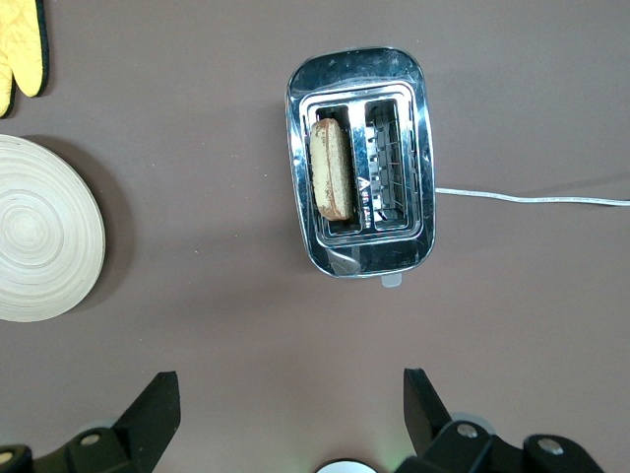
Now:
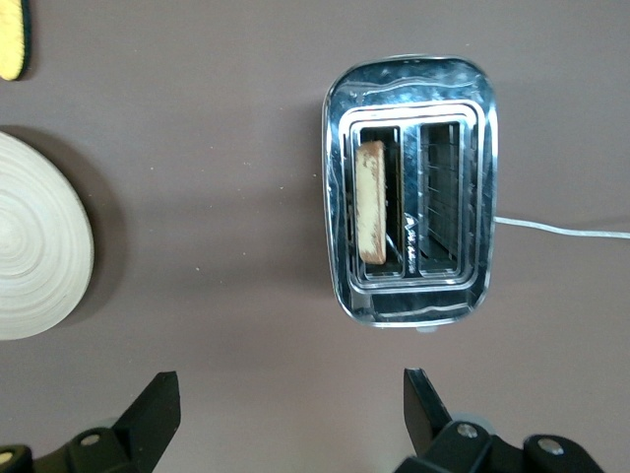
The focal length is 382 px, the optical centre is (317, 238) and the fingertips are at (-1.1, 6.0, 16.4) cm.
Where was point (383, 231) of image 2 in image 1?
[337, 189]
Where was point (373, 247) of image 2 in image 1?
[328, 202]
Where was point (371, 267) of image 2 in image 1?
[335, 227]
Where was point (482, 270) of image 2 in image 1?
[428, 222]
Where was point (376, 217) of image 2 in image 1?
[327, 176]
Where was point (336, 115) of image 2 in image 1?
[295, 101]
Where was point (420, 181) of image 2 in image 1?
[370, 151]
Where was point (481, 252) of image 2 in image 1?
[425, 207]
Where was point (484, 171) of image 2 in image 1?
[421, 138]
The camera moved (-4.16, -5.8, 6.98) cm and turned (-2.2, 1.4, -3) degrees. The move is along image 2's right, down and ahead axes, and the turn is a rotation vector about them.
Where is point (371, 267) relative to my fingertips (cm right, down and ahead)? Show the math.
Match in image 1: (335, 227)
Lens distortion: small
Corrected for the turn = (335, 227) rotated by (2.2, -1.4, 3) degrees = (327, 213)
Disparity in y = 213 - 267 = -54 px
Pixels from centre = 213 - 238 = -25 px
Depth = (focal length · move down - pixels from centre · move ahead) / disparity = (382 · (-5.8) - (-25) · 6.98) / (-54) = (-2215.6 - (-174.5)) / (-54) = -2041.1 / (-54) = 37.8 cm
Right of the camera = (x - centre x) · depth / focal length = (371 - 317) · 37.8 / 382 = 5.3 cm
Down from the camera = (y - centre y) · depth / focal length = (267 - 238) · 37.8 / 382 = 2.9 cm
Offset = (right, down, depth) - fingertips = (5.3, 2.9, 37.8) - (-1.1, 6.0, 16.4) = (6.4, -3.1, 21.4) cm
Between the fingers? no
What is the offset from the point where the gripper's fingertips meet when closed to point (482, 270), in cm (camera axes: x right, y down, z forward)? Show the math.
Match in image 1: (428, 222)
Lens distortion: small
Corrected for the turn = (428, 222) rotated by (2.2, -1.4, 3) degrees = (419, 213)
Disparity in x = 419 - 482 = -63 px
Pixels from centre = 419 - 317 = 102 px
Depth = (focal length · move right - pixels from centre · move ahead) / disparity = (382 · (-4.16) - 102 · 6.98) / (-63) = (-1589.12 - 711.96) / (-63) = -2301.08 / (-63) = 36.5 cm
Right of the camera = (x - centre x) · depth / focal length = (482 - 317) · 36.5 / 382 = 15.8 cm
Down from the camera = (y - centre y) · depth / focal length = (270 - 238) · 36.5 / 382 = 3.1 cm
Offset = (right, down, depth) - fingertips = (15.8, 3.1, 36.5) - (-1.1, 6.0, 16.4) = (16.9, -2.9, 20.1) cm
Between the fingers? no
